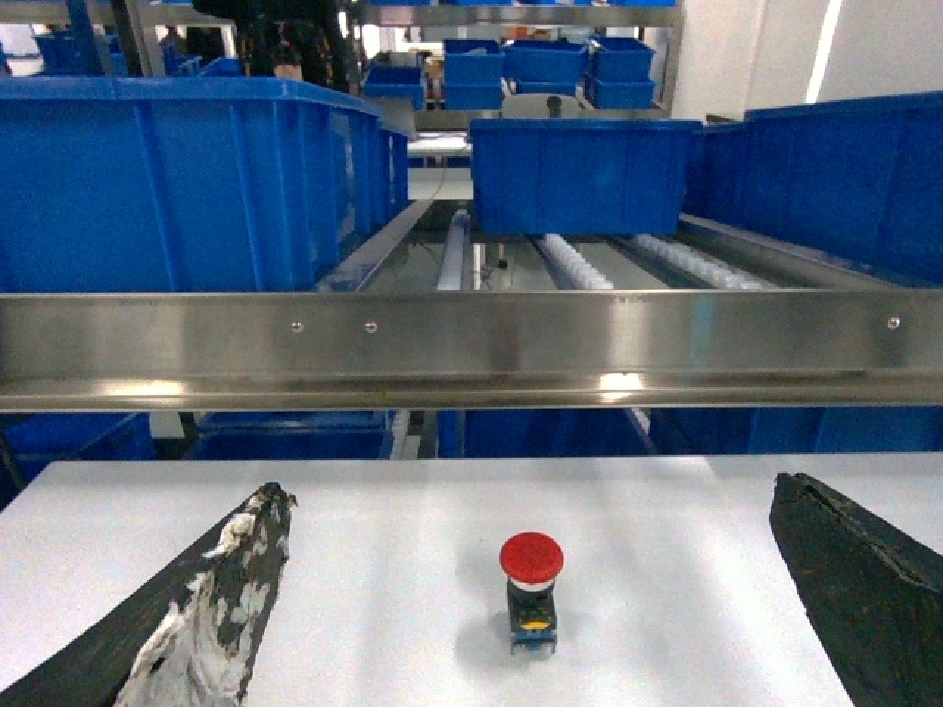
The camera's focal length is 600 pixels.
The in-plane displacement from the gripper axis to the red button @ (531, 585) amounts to 19 millimetres to the right and 219 millimetres down.
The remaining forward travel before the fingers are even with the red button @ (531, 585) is 160 millimetres.
